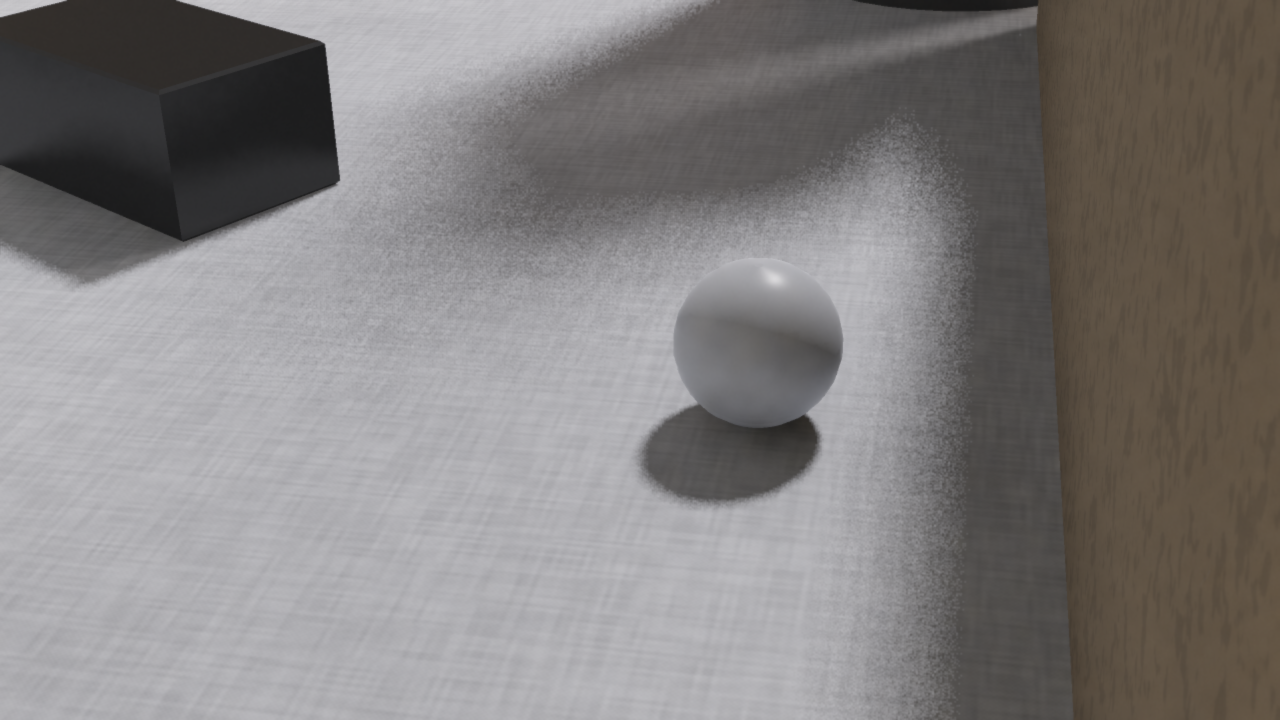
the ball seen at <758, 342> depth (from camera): 24 cm
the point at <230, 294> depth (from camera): 30 cm
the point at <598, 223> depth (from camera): 33 cm
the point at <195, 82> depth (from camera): 31 cm
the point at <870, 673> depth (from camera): 20 cm
